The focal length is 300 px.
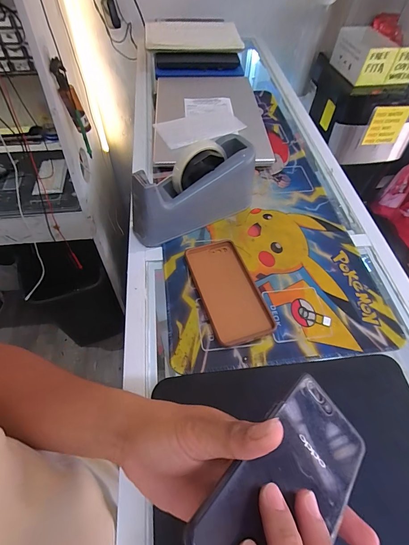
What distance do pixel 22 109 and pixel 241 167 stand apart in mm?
885

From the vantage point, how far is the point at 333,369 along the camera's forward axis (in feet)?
1.143

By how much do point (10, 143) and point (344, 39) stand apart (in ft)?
3.684

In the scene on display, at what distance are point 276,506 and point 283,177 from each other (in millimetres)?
508

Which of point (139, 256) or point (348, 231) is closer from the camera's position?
point (139, 256)

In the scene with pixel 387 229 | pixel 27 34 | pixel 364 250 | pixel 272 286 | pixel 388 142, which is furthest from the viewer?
pixel 387 229

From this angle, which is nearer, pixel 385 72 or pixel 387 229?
pixel 385 72

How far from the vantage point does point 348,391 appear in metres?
0.337

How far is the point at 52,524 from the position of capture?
198mm

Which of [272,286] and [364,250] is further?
[364,250]

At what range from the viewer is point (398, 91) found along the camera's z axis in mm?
874

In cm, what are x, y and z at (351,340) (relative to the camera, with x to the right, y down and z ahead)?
(18.5, 8.6, 37.2)

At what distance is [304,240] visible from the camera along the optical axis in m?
0.464

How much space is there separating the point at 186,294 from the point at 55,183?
2.352 feet

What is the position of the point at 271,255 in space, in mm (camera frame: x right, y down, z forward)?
(102, -26, 451)

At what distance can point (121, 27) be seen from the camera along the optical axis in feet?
2.858

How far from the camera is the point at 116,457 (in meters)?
0.240

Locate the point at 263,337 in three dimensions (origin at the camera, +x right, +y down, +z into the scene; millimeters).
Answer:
(74, 82, 371)

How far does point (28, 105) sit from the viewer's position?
938 millimetres

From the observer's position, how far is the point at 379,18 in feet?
2.801

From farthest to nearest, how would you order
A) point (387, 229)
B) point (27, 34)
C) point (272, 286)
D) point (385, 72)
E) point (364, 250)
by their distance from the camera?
1. point (387, 229)
2. point (385, 72)
3. point (27, 34)
4. point (364, 250)
5. point (272, 286)

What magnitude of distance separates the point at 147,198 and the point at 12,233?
698mm

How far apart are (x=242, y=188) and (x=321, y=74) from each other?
0.783 m
